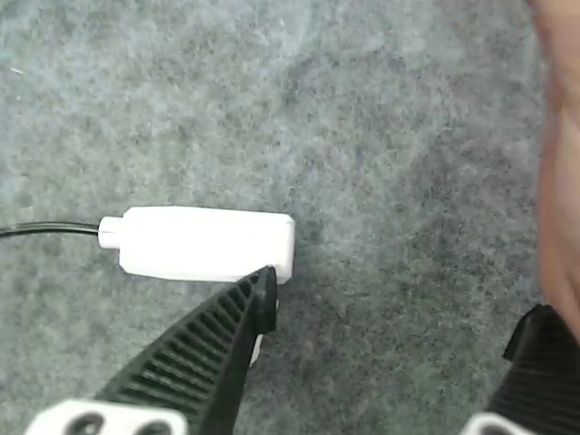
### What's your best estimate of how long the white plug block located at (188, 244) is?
It's 6 centimeters long.

